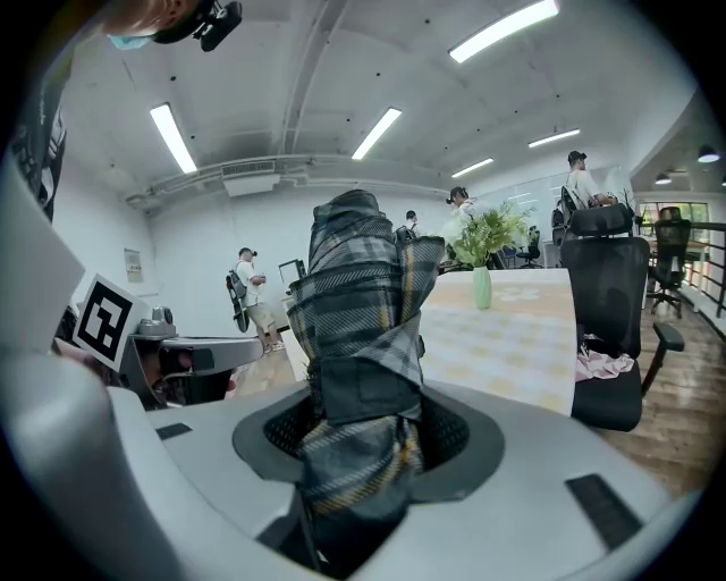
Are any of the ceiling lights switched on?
Yes, several are on
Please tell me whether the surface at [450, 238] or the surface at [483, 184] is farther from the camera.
surface at [483, 184]
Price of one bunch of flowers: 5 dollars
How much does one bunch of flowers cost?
One bunch of flowers costs 5 dollars.
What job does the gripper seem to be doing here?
Holding or moving a folded umbrella
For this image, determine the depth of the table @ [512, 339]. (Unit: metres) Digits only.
0.30
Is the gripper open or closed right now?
Closed around an object
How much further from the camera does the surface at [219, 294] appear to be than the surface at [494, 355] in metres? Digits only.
2.52
